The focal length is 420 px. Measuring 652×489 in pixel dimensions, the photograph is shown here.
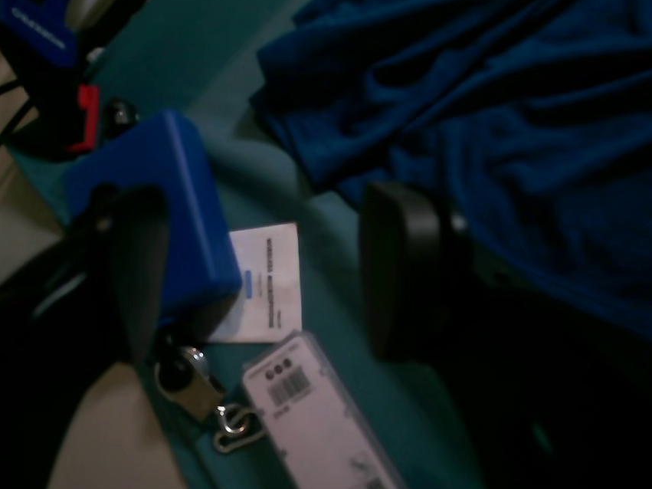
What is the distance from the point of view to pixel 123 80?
0.328 metres

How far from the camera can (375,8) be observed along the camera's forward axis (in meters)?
0.241

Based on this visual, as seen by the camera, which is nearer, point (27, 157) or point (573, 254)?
point (573, 254)

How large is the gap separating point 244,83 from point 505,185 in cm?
18.0

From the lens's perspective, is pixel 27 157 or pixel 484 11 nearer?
pixel 484 11

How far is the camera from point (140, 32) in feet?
1.087

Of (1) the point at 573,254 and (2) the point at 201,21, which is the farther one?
(2) the point at 201,21

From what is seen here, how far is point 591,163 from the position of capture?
20.9cm

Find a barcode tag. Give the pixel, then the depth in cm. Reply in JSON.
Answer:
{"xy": [315, 422], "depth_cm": 21.5}

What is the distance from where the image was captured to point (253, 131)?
0.907 ft

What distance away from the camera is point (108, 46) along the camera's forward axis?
34.2 centimetres

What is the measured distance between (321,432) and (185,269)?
0.379 ft

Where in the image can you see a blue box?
(175, 198)

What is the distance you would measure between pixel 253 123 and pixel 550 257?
0.623ft

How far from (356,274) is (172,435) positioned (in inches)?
6.21

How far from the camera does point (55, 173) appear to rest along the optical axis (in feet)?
1.035

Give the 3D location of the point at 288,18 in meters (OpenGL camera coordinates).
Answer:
(-0.026, 0.154, -0.283)

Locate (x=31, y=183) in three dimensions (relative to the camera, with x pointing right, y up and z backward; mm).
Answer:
(-240, 50, -314)

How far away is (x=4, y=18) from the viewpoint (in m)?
0.261
